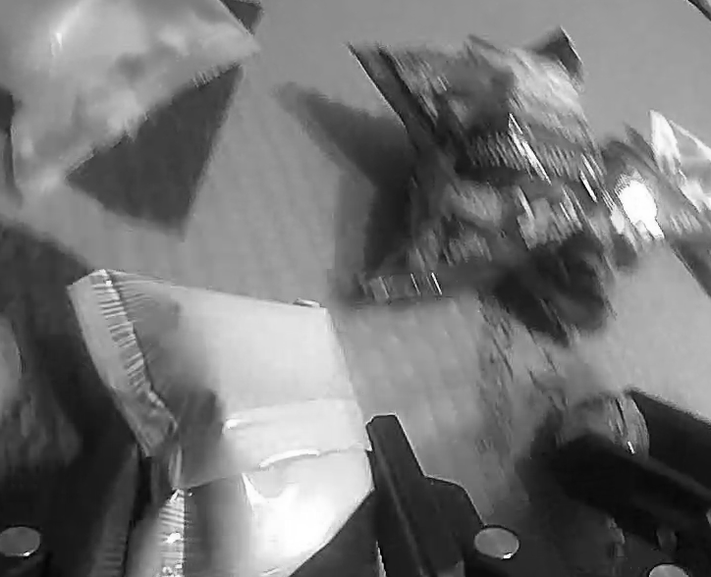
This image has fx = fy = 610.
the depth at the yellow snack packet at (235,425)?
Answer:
9.3 cm
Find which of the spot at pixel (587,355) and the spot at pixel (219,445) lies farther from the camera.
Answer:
The spot at pixel (587,355)
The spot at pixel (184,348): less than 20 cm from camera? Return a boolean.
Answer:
True
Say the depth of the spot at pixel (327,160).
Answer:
18.6 cm
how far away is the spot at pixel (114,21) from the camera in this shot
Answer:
14.8 cm
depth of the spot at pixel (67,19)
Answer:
13.4 cm
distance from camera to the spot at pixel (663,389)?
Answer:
20.1 cm
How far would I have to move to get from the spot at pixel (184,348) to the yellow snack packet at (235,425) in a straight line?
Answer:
1.6 cm
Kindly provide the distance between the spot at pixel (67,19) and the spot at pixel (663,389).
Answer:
22.7 cm
